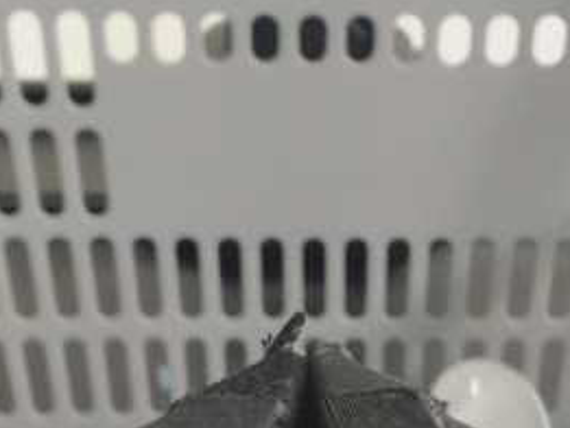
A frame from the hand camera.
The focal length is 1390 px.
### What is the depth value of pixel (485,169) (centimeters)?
45.7 cm

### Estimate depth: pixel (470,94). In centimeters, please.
44.2 cm

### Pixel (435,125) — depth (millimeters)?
447 mm

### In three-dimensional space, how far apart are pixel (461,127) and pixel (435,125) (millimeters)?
9 mm

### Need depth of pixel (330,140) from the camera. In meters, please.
0.449 m

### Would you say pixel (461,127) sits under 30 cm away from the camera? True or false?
false

